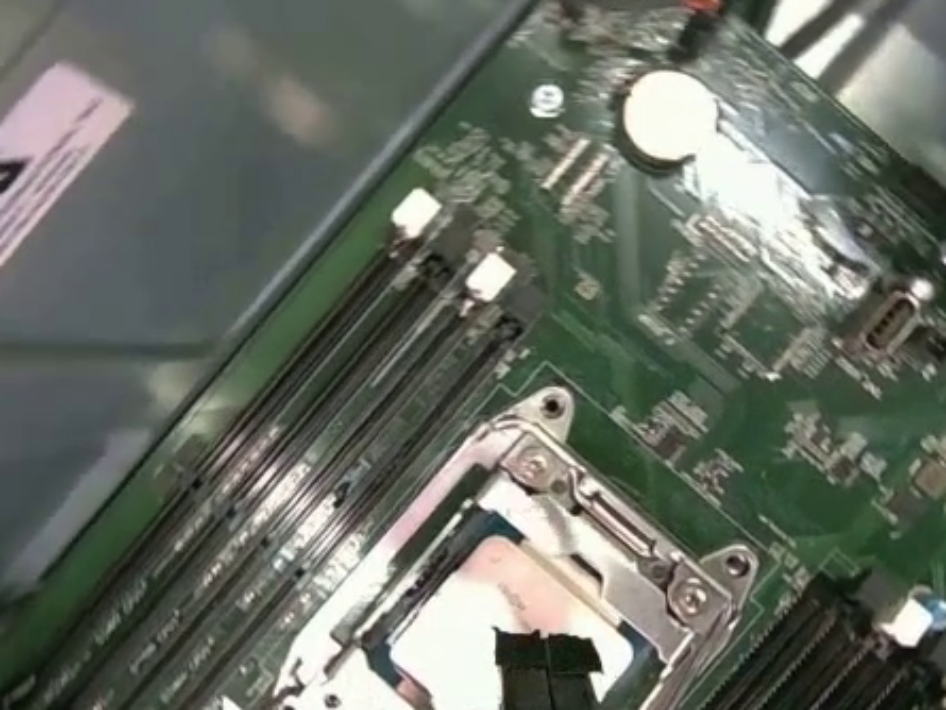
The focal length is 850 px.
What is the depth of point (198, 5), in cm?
8.6
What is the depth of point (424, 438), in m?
0.192
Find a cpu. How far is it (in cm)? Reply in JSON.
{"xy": [468, 611], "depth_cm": 18.6}
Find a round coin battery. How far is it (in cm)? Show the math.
Position in the image: (668, 107)
Endpoints: (668, 71), (668, 171)
Apparent span = 171 - 71 = 100 px
True span: about 2.2 cm
Depth = focal length * true span / apparent span = 850 * 2.2 / 100 = 18.7 cm
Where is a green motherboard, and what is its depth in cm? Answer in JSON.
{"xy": [840, 434], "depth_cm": 19.4}
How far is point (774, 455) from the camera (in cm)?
19.4
